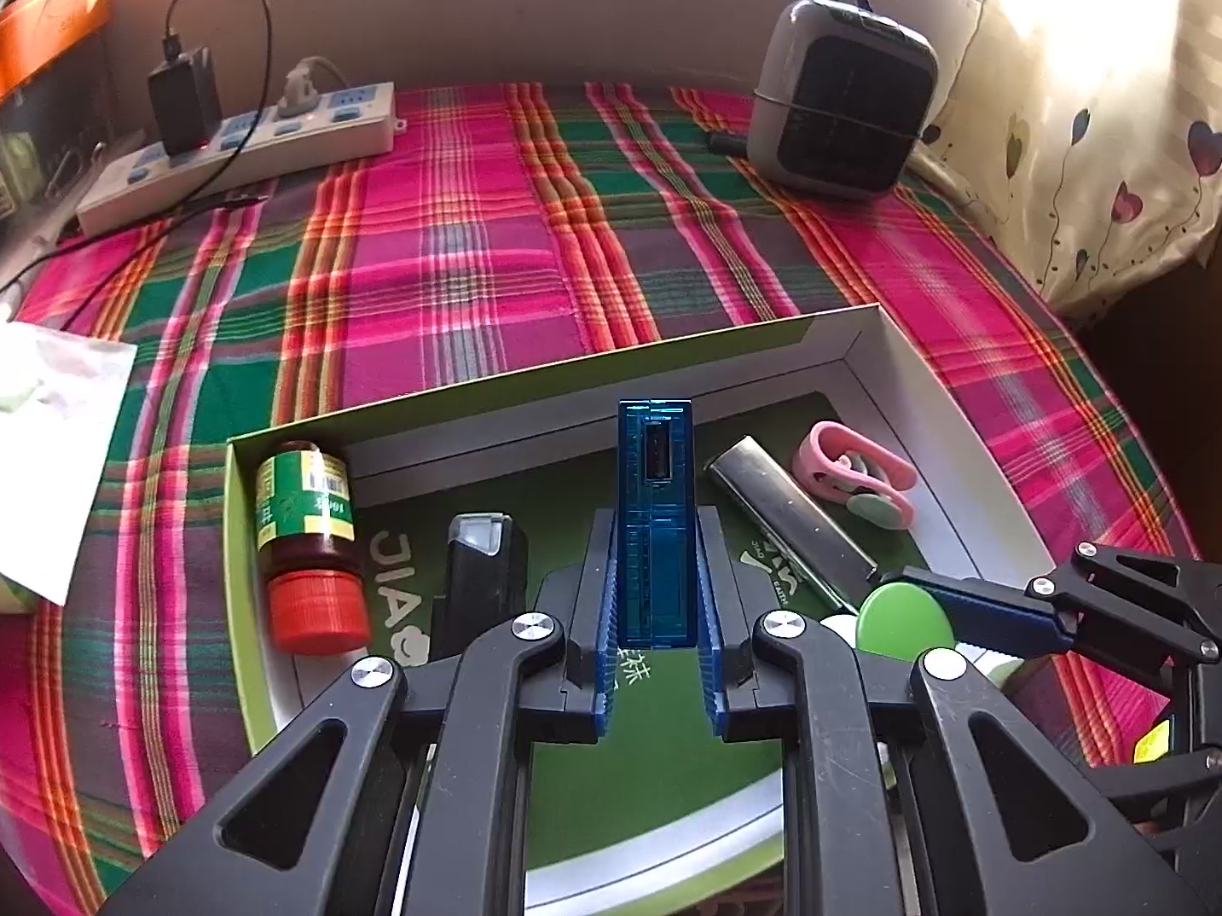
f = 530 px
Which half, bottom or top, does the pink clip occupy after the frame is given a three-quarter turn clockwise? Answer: Top
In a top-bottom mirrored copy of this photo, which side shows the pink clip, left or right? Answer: Right
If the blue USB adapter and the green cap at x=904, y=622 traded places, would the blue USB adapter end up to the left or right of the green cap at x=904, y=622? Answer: Right
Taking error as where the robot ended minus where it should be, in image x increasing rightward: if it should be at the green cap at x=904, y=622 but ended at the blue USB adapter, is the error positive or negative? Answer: Negative
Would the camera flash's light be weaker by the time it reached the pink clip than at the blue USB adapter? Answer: Yes
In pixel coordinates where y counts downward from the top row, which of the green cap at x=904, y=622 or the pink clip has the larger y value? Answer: The green cap
